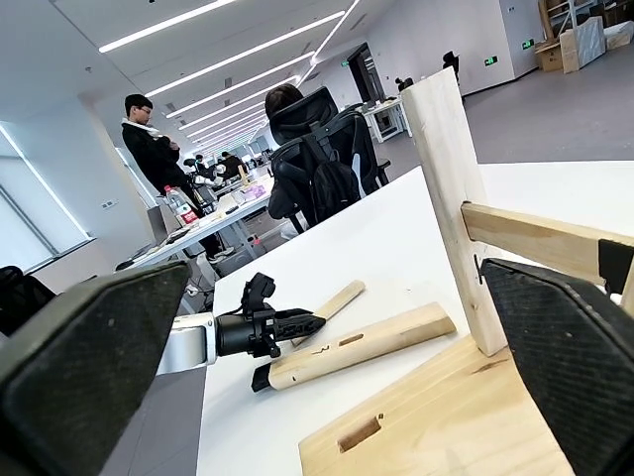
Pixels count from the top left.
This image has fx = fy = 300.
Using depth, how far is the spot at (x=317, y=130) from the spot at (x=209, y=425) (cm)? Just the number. 114.2
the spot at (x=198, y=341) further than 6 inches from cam yes
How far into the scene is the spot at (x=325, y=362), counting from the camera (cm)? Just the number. 34.6
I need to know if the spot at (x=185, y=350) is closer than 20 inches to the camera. yes
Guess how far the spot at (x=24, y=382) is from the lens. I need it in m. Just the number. 0.045
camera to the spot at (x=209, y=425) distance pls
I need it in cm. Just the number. 37.3
